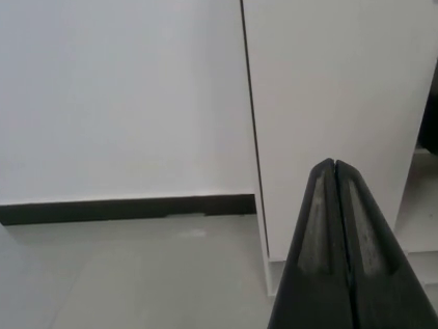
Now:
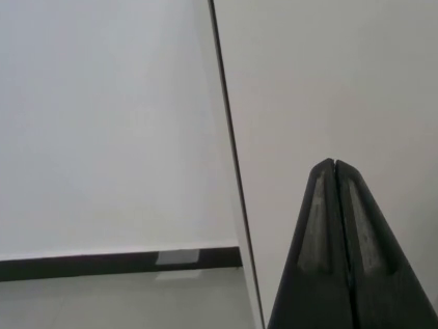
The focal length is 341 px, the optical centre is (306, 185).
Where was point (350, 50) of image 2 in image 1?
out of view
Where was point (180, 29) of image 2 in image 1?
out of view
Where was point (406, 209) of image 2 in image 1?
[362, 119]
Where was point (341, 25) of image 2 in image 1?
out of view
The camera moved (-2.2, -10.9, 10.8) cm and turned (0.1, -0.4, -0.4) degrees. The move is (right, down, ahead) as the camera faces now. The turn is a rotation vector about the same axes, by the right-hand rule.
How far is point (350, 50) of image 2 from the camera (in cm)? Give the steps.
Match in image 1: out of view, so can't triangulate
Estimated depth ≈ 23.0 cm
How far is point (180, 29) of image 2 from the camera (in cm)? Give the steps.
Match in image 1: out of view, so can't triangulate
Estimated depth ≈ 43.8 cm
